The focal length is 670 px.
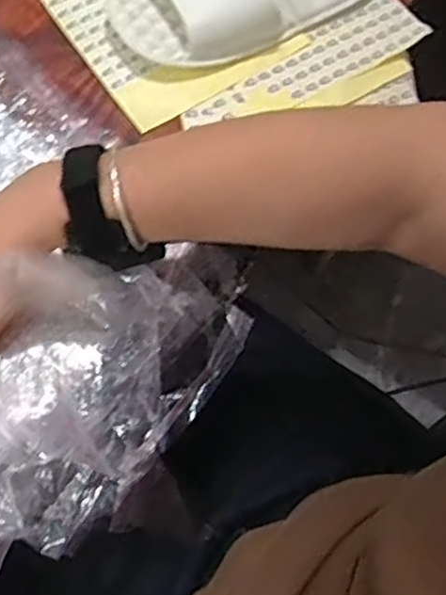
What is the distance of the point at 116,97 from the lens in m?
0.535

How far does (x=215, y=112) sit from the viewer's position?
541 mm

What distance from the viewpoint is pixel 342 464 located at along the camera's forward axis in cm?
54.2

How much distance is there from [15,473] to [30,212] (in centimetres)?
16.5

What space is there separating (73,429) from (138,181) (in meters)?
0.169

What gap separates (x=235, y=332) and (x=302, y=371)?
0.634ft

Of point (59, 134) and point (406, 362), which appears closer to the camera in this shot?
point (59, 134)

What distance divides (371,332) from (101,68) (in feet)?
2.552

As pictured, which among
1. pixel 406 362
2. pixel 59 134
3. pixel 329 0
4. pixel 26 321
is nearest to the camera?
pixel 26 321

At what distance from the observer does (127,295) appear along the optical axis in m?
0.450

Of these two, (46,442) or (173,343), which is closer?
(46,442)

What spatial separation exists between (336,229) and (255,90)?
0.215m

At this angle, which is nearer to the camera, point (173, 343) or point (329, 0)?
point (173, 343)

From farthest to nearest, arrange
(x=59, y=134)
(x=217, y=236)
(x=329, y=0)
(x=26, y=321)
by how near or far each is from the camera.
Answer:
1. (x=329, y=0)
2. (x=59, y=134)
3. (x=26, y=321)
4. (x=217, y=236)

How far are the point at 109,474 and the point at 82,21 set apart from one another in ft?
1.220

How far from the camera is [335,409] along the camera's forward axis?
60.9 centimetres

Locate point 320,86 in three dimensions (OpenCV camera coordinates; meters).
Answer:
(0.077, -0.171, 0.561)

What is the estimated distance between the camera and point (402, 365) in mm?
1184

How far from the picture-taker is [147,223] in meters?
0.384

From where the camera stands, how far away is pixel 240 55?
0.547 m

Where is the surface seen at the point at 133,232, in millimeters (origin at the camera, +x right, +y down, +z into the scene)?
(-53, -38, 387)

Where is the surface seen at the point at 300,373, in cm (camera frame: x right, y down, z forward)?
(7.1, 7.1, 63.2)

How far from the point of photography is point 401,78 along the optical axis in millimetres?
588
